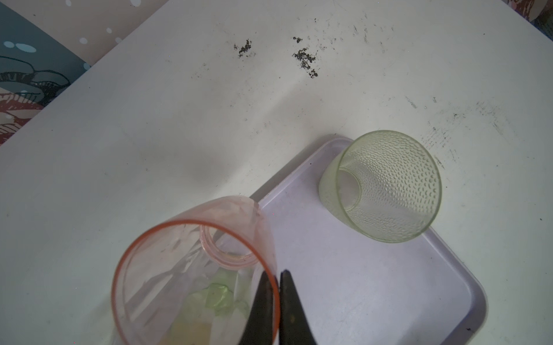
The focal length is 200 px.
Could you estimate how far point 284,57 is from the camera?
0.29 metres

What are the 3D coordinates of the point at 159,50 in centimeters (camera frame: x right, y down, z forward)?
(-17.4, -17.0, 28.7)

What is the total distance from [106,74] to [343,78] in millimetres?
346

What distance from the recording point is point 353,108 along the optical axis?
0.28 metres

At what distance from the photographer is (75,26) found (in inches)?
10.09

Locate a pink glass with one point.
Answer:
(193,269)

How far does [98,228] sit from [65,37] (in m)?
0.24

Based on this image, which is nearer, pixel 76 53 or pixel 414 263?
pixel 414 263

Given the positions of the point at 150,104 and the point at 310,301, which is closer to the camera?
the point at 310,301

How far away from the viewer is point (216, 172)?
266mm

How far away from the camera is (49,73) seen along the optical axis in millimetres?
270

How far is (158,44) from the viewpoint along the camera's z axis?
28.8 cm

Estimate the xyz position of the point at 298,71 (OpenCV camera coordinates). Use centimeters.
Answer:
(3.2, -13.7, 28.3)

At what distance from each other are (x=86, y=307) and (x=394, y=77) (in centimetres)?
49.8

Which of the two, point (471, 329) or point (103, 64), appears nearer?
point (471, 329)

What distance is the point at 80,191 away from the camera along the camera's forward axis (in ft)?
0.86

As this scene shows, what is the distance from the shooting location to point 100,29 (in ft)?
0.91

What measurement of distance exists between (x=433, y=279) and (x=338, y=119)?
0.731ft
